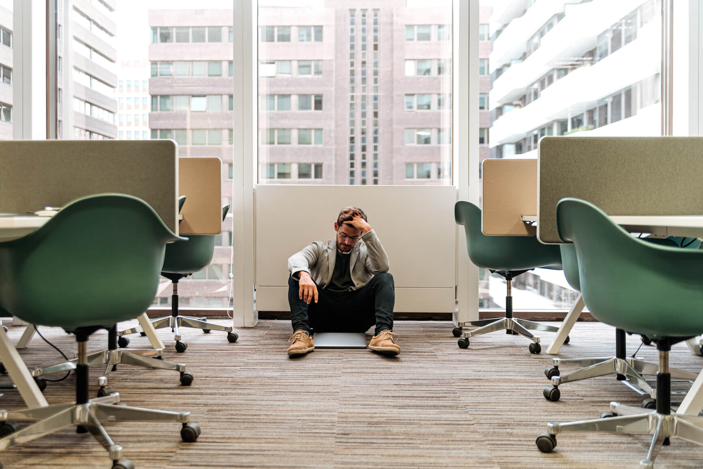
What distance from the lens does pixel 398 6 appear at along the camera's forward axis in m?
3.17

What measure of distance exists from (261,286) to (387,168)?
1244 millimetres

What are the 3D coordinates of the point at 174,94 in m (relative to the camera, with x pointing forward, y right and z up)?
(3.21, -1.30, 1.03)

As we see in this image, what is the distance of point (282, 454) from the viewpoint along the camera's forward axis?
128cm

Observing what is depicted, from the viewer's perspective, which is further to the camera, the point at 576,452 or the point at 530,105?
the point at 530,105

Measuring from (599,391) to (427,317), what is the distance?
4.79ft

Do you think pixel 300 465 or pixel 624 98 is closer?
pixel 300 465

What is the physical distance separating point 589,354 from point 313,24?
281 cm

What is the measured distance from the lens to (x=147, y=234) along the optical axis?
1.17 meters

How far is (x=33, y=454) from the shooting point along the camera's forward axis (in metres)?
1.27

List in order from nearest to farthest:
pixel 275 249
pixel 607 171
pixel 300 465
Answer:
pixel 300 465 → pixel 607 171 → pixel 275 249

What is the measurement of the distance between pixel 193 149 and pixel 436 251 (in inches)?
74.3

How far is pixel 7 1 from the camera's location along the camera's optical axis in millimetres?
3055

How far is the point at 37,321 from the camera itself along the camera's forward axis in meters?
1.11

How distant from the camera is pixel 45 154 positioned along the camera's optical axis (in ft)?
5.69

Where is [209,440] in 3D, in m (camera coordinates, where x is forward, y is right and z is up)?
(1.35, -0.44, -0.64)

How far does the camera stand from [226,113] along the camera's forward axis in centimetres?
316

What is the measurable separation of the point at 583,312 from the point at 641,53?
6.13ft

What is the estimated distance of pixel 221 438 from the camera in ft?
4.47

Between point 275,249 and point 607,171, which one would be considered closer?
point 607,171

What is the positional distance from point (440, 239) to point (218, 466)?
2.13 m

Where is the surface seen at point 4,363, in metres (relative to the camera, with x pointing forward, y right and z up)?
(1.42, -1.12, -0.42)

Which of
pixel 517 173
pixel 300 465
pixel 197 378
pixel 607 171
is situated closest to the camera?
pixel 300 465
